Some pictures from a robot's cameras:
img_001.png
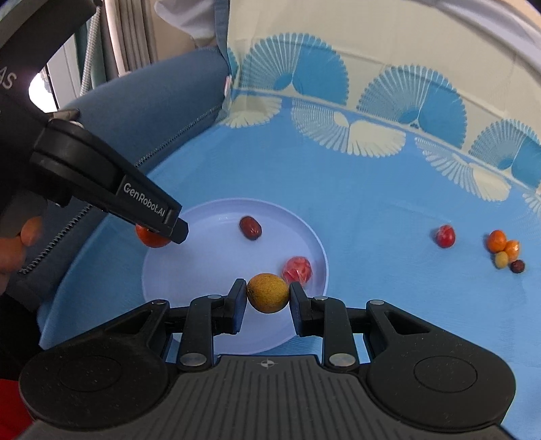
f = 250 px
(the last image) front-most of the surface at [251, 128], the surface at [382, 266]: the surface at [382, 266]
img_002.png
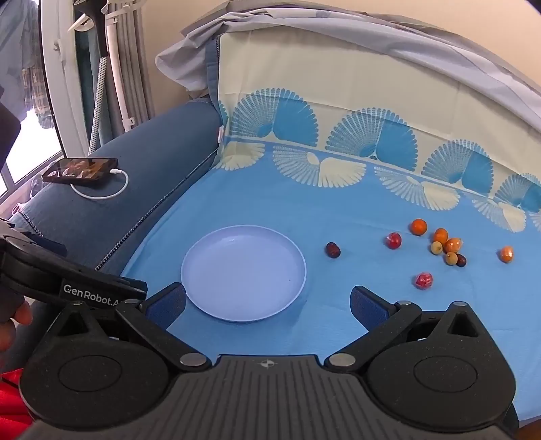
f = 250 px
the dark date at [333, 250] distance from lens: 43 centimeters
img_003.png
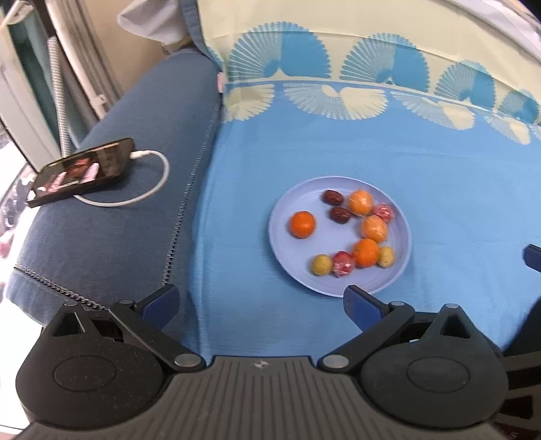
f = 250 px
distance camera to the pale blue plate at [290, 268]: 31 centimeters
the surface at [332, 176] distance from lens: 38 centimeters
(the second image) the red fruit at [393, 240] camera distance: 44 centimeters
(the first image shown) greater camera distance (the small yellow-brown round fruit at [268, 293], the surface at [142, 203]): the small yellow-brown round fruit at [268, 293]
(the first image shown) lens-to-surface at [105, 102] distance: 30 centimeters
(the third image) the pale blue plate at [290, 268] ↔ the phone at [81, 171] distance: 29 centimeters
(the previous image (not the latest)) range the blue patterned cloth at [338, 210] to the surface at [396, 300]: 24 centimeters
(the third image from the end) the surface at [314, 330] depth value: 9 centimeters
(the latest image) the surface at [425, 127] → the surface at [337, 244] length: 40 centimeters
